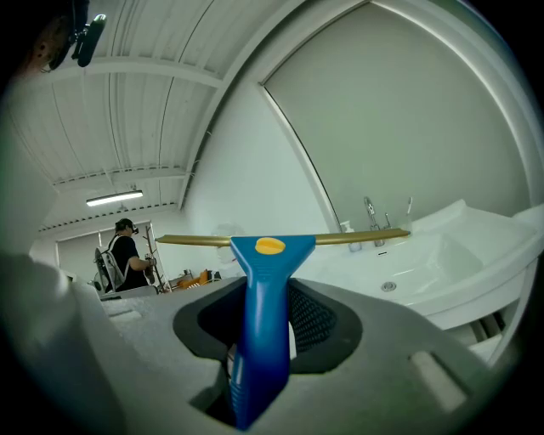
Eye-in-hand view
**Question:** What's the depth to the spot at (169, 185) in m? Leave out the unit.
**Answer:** 2.51

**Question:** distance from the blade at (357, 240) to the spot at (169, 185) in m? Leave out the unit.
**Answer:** 3.53

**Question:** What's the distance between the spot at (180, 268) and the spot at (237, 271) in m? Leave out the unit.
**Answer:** 3.09

